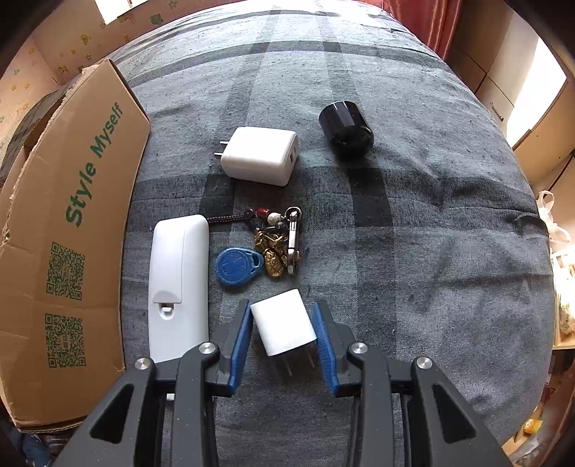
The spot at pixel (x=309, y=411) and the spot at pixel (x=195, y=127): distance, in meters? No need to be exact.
Roughly 0.26 meters.

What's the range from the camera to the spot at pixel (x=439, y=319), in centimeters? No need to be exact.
Roughly 12 centimeters from the viewpoint.

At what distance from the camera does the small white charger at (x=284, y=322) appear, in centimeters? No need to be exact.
I'd say 11 centimeters.

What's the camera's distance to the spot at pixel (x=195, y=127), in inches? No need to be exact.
Looks like 7 inches.

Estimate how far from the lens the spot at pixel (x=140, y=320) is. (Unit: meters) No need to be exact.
0.14 meters or so.

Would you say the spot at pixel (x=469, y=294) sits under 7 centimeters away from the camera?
No.

